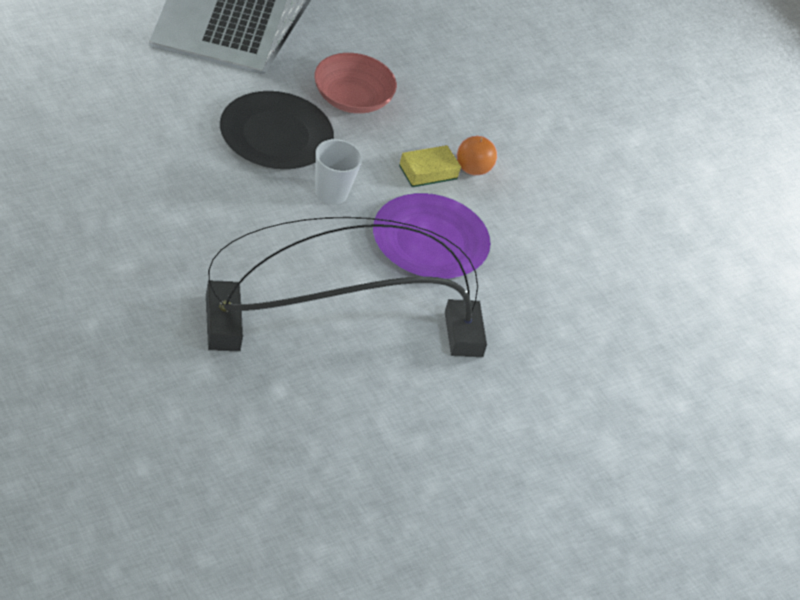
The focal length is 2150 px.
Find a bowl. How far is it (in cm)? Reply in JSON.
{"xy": [355, 82], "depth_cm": 422.2}
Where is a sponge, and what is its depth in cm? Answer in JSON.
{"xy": [429, 166], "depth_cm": 404.7}
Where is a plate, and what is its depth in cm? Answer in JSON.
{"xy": [424, 249], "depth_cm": 393.7}
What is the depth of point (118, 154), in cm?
397.4
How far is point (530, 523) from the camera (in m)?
3.547
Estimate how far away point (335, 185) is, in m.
3.936
